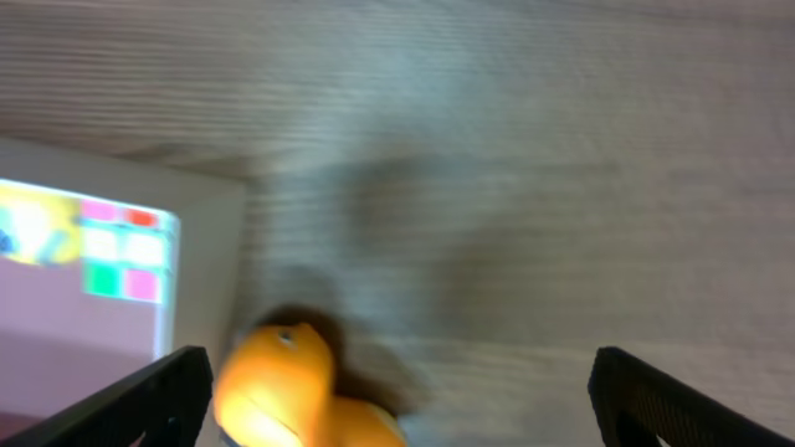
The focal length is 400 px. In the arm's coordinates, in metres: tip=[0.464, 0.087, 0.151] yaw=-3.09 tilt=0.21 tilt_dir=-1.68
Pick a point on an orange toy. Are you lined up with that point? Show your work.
Orange toy: pixel (280, 410)
Going straight down, the gripper lands at: (386, 224)
Offset right in the image ≈ -0.057 m
Offset up in the image ≈ -0.087 m
Image right, in the arm's axes = (cos(yaw), sin(yaw)) = (cos(-3.09), sin(-3.09)) = (-0.999, -0.052)
Image up, in the arm's axes = (-sin(yaw), cos(yaw)) = (0.052, -0.999)
Move = offset right * image right + offset up * image up = -0.057 * (-0.999, -0.052) + (-0.087) * (0.052, -0.999) = (0.052, 0.090) m
New position = tip + move = (0.464, 0.087) + (0.052, 0.090) = (0.516, 0.177) m
Distance to move = sqrt(0.052^2 + 0.090^2) = 0.104 m
Lined up (within 0.02 m)? 0.104 >= 0.02, so no
